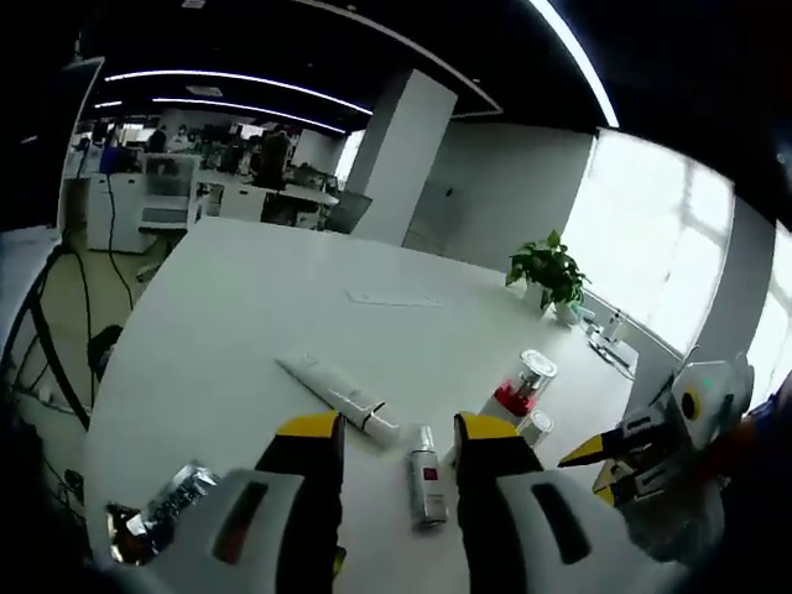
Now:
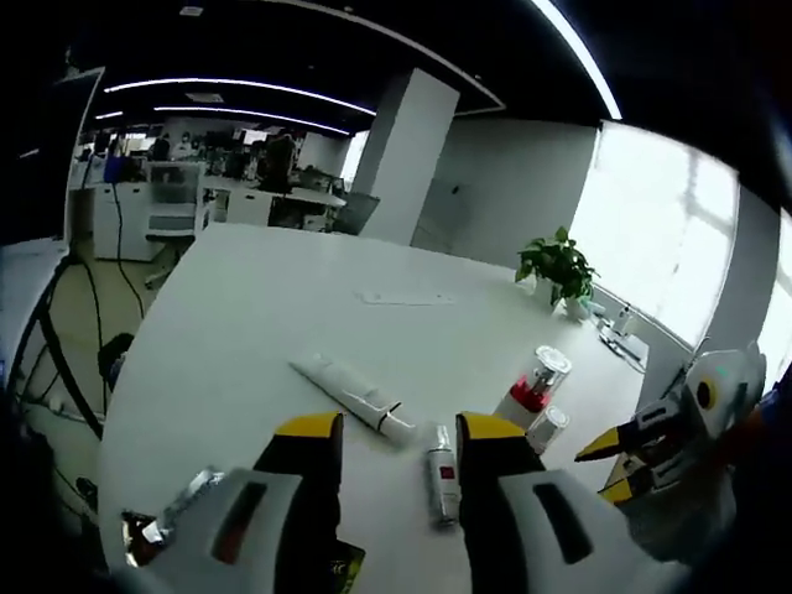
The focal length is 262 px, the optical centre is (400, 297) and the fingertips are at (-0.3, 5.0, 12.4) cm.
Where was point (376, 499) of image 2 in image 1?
[359, 499]
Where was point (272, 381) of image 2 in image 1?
[259, 379]
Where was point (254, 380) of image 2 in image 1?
[241, 377]
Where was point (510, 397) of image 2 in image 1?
[494, 400]
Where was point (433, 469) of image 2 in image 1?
[416, 471]
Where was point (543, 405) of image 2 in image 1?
[528, 409]
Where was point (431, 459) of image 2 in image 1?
[414, 461]
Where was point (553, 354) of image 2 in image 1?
[539, 358]
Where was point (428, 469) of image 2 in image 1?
[411, 470]
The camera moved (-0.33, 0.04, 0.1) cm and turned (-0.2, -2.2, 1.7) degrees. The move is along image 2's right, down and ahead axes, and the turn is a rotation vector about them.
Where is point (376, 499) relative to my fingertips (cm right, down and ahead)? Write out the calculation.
In image 1: (359, 499)
Lens distortion: too large to triangulate
Depth by eye ~ 19.2 cm
Right of the camera ~ -2.3 cm
Down from the camera ~ 19.1 cm
From the fingertips = (right, down, depth) - fingertips = (-2.3, 19.1, 19.2) - (-0.3, 5.0, 12.4) = (-2.0, 14.1, 6.8) cm
Would the fingertips close on that exact spot? no
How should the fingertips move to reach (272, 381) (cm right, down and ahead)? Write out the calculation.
In image 1: (259, 379)
Lens distortion: too large to triangulate
Depth by eye ~ 28.8 cm
Right of the camera ~ -16.0 cm
Down from the camera ~ 10.6 cm
From the fingertips = (right, down, depth) - fingertips = (-16.0, 10.6, 28.8) - (-0.3, 5.0, 12.4) = (-15.7, 5.6, 16.4) cm
Would the fingertips close on that exact spot? no
